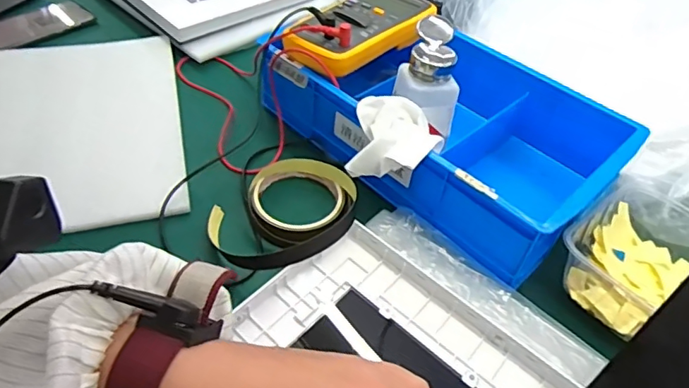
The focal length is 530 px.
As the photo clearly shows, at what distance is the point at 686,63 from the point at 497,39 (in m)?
0.208

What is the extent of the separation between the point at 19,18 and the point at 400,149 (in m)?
0.592

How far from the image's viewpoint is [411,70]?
0.483 m

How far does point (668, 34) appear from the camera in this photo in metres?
0.634

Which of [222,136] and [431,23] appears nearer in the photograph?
[431,23]

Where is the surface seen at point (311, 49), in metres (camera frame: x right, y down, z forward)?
(-0.032, -0.141, 0.503)

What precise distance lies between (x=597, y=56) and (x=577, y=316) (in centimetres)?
34.8

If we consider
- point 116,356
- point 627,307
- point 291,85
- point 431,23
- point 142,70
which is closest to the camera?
point 116,356

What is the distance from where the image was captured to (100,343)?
188 millimetres

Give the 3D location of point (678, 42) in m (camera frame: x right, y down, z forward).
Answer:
(0.390, -0.179, 0.621)

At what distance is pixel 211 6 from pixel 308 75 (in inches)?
10.05

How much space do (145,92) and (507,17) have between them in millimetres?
470

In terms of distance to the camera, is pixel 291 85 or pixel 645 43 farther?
pixel 645 43

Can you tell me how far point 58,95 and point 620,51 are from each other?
0.663 meters

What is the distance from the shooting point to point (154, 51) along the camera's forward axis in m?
0.644

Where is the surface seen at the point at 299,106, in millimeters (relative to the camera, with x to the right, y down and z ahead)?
(-48, -93, 548)

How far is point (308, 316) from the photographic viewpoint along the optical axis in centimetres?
41.3

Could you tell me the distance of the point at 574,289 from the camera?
0.449 meters

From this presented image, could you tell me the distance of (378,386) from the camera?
202 millimetres

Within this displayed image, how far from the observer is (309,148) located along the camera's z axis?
0.562m

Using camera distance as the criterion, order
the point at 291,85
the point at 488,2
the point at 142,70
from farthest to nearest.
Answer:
the point at 488,2 → the point at 142,70 → the point at 291,85

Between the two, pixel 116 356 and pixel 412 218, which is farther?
pixel 412 218

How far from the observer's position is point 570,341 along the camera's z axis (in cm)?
40.9
